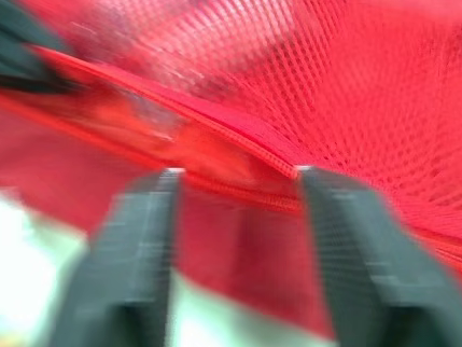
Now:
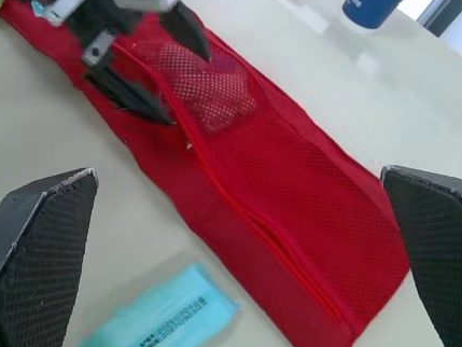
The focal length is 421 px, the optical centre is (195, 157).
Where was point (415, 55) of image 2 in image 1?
out of view
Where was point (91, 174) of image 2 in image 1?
on the gripper
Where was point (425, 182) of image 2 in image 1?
on the gripper
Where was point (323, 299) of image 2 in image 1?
out of view
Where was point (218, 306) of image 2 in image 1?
out of view
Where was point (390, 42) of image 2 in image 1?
out of view
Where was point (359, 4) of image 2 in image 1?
out of view
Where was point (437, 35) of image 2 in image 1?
out of view
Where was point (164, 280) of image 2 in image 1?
out of view
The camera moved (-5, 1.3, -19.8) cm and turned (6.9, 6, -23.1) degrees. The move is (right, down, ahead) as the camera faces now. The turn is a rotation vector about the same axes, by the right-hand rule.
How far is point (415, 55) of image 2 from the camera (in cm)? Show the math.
Same point in image 1: out of view, so can't triangulate
Estimated depth ≈ 59.5 cm
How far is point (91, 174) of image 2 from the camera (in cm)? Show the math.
Same point in image 1: it moves with the camera, so can't triangulate
Estimated depth ≈ 10.3 cm
